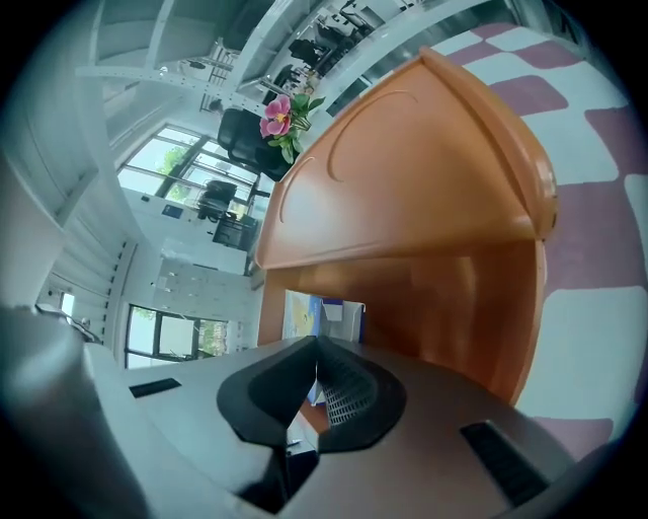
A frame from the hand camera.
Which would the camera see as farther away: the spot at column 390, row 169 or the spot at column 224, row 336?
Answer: The spot at column 224, row 336
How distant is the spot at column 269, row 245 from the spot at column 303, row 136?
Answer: 195 millimeters
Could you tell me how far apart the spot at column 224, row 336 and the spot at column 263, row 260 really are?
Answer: 3488 millimeters
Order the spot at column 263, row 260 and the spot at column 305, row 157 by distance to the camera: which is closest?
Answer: The spot at column 305, row 157
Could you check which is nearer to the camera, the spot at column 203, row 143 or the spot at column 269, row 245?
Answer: The spot at column 269, row 245
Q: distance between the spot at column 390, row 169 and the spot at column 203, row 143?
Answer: 6522 millimeters
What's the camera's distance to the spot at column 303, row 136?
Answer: 218 millimeters
